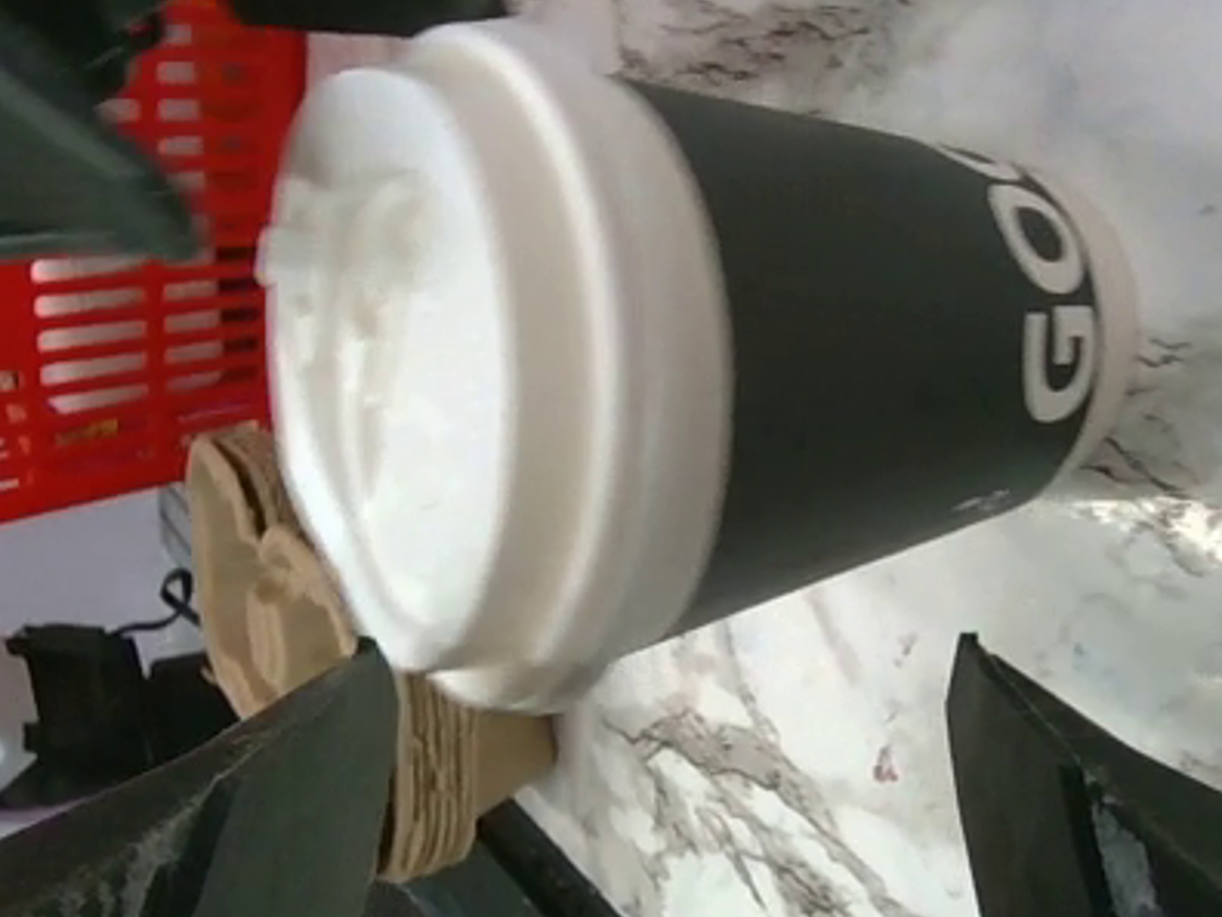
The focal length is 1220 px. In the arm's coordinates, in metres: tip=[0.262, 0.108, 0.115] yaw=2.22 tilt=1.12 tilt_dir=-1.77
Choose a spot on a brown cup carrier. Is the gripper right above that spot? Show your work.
Brown cup carrier: pixel (282, 628)
Going straight down, the gripper lands at: (1156, 590)
Gap right in the picture ≈ -0.288 m
Gap up in the picture ≈ -0.045 m
Picture right, in the arm's axes = (cos(yaw), sin(yaw)) = (cos(2.22), sin(2.22)) = (-0.605, 0.797)
Picture up, in the arm's axes = (-sin(yaw), cos(yaw)) = (-0.797, -0.605)
Move = gap right × picture right + gap up × picture up = -0.288 × (-0.605, 0.797) + (-0.045) × (-0.797, -0.605) = (0.210, -0.202) m
Target = tip + move = (0.262, 0.108) + (0.210, -0.202) = (0.472, -0.094) m
Distance to move = √(0.210² + (-0.202)²) = 0.291 m
Lined up (within 0.02 m)? 0.291 ≥ 0.02, so no
